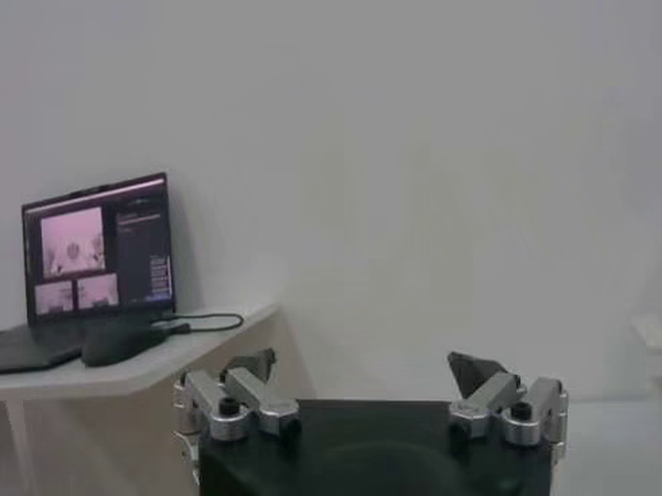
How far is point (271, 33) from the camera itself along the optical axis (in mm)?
763

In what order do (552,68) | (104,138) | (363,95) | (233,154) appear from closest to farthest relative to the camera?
(552,68) → (363,95) → (233,154) → (104,138)

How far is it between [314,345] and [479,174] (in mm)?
396

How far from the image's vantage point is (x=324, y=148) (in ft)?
2.450

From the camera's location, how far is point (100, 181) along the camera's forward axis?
905 millimetres

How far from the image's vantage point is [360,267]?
2.431 feet

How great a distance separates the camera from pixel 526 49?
0.636m

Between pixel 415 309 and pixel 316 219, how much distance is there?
225 mm

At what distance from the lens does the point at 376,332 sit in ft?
2.430

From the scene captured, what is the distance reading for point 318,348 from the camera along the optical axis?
2.547 ft

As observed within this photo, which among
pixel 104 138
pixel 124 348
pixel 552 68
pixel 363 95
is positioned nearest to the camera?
pixel 124 348

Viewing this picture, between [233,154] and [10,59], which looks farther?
[10,59]

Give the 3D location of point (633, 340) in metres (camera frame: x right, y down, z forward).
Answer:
(0.436, 0.133, 0.619)

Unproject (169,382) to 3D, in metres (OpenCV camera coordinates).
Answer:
(-0.318, 0.264, 0.880)

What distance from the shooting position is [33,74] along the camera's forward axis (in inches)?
37.00

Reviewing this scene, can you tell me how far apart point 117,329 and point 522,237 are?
57.9cm

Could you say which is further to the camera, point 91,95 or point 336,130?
point 91,95

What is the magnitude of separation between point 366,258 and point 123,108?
561 millimetres

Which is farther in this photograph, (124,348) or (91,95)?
(91,95)

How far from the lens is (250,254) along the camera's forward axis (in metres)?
0.805

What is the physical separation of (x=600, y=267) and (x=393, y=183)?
0.331 meters

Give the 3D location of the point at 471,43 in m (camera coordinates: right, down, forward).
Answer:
(0.212, -0.308, 0.661)

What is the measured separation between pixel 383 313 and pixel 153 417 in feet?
1.746
